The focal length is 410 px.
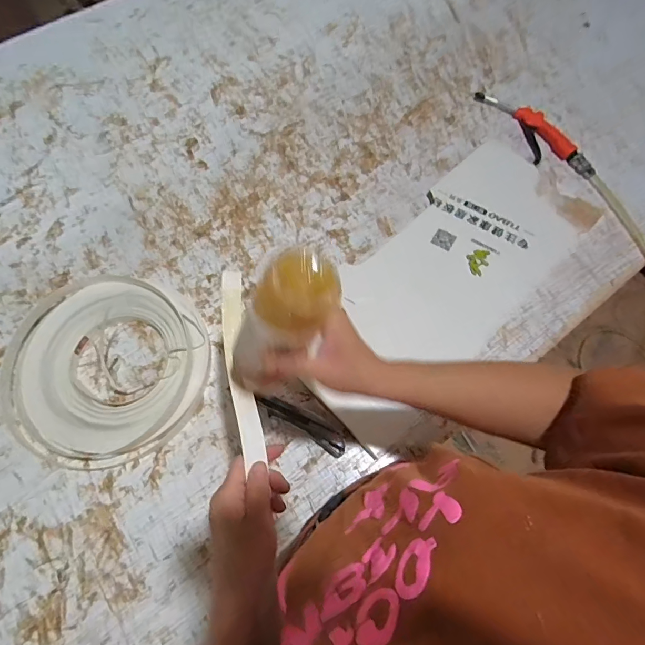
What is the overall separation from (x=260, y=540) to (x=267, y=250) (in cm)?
47.8

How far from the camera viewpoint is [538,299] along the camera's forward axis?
673 mm

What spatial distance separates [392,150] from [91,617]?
85.6 centimetres

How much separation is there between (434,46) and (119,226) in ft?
2.464

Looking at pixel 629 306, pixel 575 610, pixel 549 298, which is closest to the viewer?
pixel 575 610

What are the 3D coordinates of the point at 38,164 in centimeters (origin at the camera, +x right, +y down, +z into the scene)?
(-52.2, -29.1, 75.0)

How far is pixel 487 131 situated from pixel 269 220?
461mm

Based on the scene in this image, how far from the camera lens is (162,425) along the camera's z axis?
1.910 feet

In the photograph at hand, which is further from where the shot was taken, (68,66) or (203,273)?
(68,66)

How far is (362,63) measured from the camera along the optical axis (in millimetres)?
866

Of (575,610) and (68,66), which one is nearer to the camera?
(575,610)

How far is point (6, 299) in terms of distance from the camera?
64.6 centimetres

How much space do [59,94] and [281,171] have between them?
48.5 centimetres

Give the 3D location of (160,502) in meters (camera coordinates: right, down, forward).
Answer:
(-0.218, 0.243, 0.549)

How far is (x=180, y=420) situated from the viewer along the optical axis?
0.588m

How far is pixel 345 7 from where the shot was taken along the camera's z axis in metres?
0.925

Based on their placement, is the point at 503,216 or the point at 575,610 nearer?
the point at 575,610

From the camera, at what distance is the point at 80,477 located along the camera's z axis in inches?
21.74

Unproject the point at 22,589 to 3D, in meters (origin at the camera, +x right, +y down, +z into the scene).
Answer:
(-0.368, 0.328, 0.501)

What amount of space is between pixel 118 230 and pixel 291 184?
1.030 ft

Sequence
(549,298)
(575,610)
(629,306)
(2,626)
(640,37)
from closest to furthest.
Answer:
(575,610) < (2,626) < (549,298) < (640,37) < (629,306)

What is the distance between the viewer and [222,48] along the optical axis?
87.8 cm

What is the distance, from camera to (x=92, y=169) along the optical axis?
75.0 centimetres
